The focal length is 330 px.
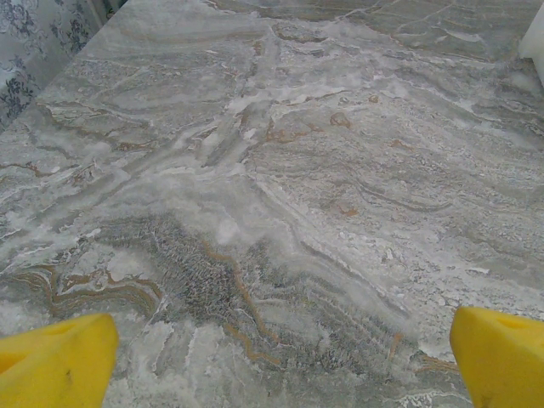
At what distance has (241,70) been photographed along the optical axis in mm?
267

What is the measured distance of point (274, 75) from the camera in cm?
26.1

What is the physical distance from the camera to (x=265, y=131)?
0.22 metres

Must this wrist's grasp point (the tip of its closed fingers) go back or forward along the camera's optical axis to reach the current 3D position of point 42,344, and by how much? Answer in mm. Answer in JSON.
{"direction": "back", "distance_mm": 19}

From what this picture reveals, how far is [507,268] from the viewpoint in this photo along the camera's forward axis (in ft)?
0.51

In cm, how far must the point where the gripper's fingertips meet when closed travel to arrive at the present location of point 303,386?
5.4

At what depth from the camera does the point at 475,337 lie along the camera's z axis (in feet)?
0.27

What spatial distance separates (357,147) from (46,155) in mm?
204

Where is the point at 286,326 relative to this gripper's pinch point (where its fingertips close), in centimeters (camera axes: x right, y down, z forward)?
(0.3, 1.9, 5.3)

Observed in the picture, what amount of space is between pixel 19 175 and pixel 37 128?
4.5 cm

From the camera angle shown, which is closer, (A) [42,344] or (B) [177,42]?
(A) [42,344]

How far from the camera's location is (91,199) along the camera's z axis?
195 millimetres

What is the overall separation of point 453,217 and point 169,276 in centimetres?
14.9

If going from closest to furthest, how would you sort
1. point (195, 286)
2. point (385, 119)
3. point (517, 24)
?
point (195, 286)
point (385, 119)
point (517, 24)

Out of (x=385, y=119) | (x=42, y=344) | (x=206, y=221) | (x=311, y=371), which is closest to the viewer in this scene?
(x=42, y=344)

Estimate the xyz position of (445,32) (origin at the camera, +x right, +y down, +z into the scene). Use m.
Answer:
(0.147, -0.149, 0.287)

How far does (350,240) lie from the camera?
16.9 centimetres

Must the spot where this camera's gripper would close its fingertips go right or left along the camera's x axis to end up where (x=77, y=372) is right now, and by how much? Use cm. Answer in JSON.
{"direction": "left", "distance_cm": 4.8}

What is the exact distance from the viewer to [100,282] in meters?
0.16

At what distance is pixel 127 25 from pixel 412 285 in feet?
1.13

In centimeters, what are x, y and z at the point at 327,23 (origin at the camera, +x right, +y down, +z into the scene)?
(4.8, -16.8, 30.7)

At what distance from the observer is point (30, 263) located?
0.560ft

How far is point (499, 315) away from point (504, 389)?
17mm

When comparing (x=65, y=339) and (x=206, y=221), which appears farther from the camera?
(x=206, y=221)

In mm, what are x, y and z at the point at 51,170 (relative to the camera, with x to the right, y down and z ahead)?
(-143, -22, 210)

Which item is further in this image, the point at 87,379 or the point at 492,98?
the point at 492,98

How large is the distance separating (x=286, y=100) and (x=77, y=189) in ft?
0.49
